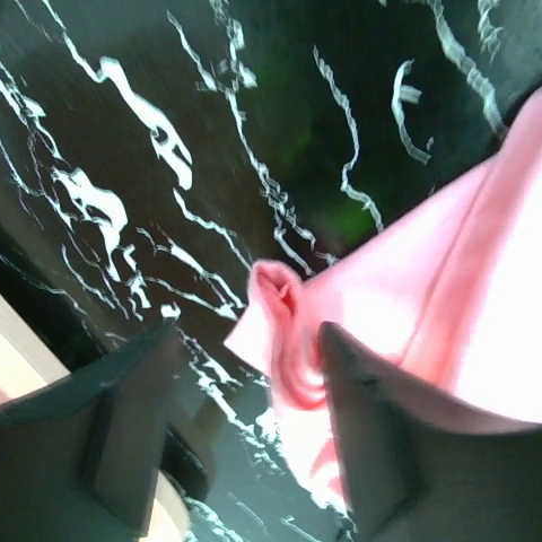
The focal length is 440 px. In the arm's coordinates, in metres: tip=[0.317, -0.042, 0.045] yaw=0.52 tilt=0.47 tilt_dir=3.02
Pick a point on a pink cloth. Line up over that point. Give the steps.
Pink cloth: at (484, 293)
Where the gripper would land: (263, 309)
Offset right in the image ≈ 0.068 m
Offset up in the image ≈ 0.024 m
Image right, in the arm's axes = (cos(yaw), sin(yaw)) = (cos(0.52), sin(0.52)) = (0.868, 0.497)
Image up, in the arm's axes = (-sin(yaw), cos(yaw)) = (-0.497, 0.868)
Move = offset right * image right + offset up * image up = 0.068 * (0.868, 0.497) + 0.024 * (-0.497, 0.868) = (0.047, 0.055) m
Goal = tip + move = (0.317, -0.042) + (0.047, 0.055) = (0.364, 0.013) m
Distance to move = sqrt(0.047^2 + 0.055^2) = 0.072 m
Already lined up (within 0.02 m)? 0.072 >= 0.02, so no
